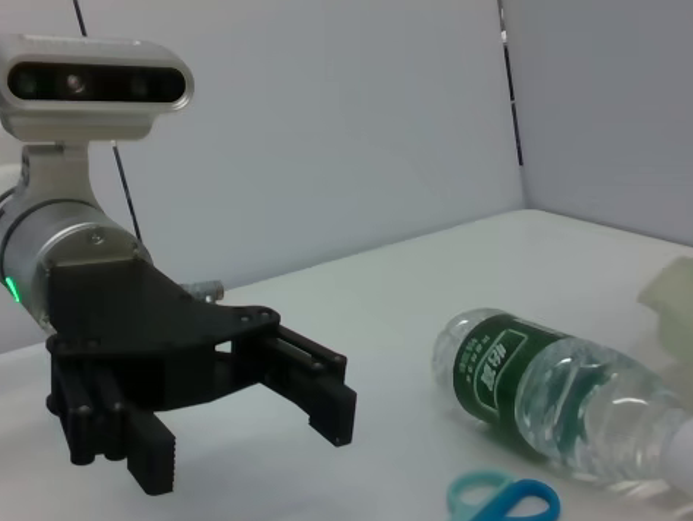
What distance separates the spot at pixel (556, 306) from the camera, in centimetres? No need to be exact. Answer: Somewhere near 65 centimetres.
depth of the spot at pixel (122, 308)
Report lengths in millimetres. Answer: Estimated at 306 millimetres.
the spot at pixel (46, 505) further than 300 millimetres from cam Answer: Yes.
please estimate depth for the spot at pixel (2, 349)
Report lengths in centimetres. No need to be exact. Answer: 81 centimetres, roughly.
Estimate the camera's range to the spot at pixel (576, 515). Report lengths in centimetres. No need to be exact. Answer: I'd estimate 40 centimetres.
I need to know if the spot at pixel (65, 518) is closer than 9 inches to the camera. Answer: No.
